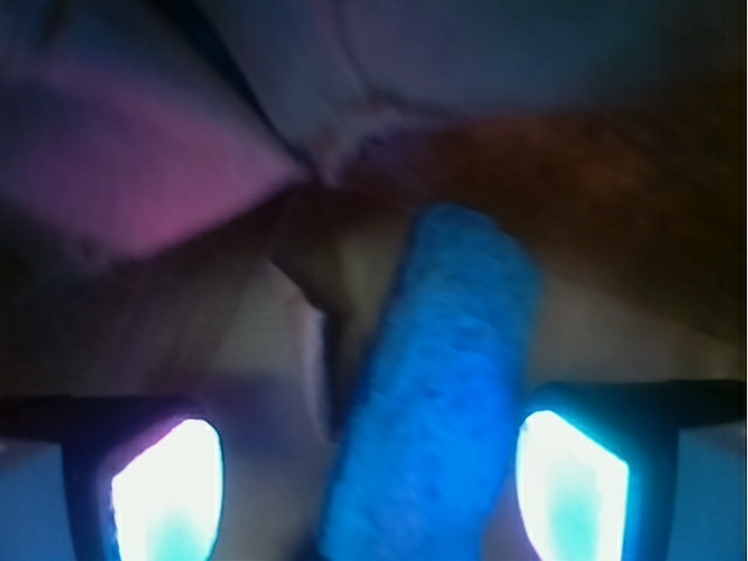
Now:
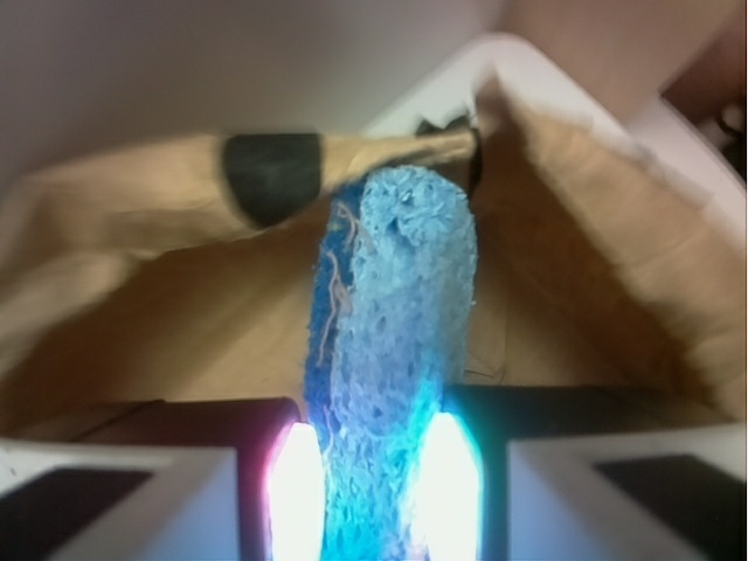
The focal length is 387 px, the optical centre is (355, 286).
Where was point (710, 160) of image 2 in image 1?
out of view
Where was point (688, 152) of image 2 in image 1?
out of view
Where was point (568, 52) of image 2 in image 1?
out of view
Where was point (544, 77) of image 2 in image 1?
out of view
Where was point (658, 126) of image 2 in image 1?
out of view
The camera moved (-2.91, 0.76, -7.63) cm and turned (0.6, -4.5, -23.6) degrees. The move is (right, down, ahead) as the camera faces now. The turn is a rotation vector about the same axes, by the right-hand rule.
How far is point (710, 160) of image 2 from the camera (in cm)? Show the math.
Same point in image 1: out of view, so can't triangulate
Estimated depth ≈ 17.8 cm
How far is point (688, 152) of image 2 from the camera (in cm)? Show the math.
Same point in image 1: out of view, so can't triangulate
Estimated depth ≈ 17.8 cm
